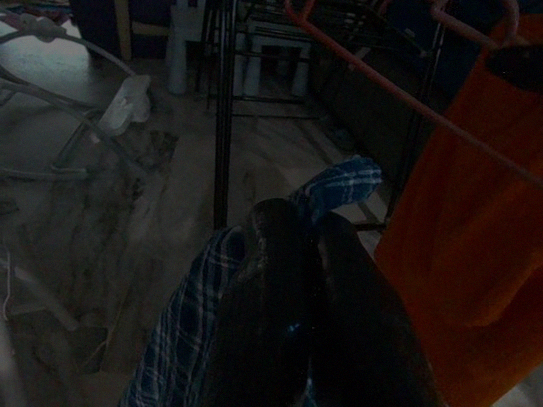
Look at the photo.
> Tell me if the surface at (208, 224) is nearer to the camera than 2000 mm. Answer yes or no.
Yes
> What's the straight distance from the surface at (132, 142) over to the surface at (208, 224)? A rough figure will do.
About 418 mm
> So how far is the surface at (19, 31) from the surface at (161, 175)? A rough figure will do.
About 584 mm
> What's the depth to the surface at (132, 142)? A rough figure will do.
About 1135 mm
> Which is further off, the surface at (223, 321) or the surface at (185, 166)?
The surface at (185, 166)
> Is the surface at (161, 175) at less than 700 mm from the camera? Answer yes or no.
No
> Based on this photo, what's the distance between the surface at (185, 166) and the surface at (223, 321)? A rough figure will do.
About 1102 mm
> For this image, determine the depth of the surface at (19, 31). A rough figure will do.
About 1006 mm
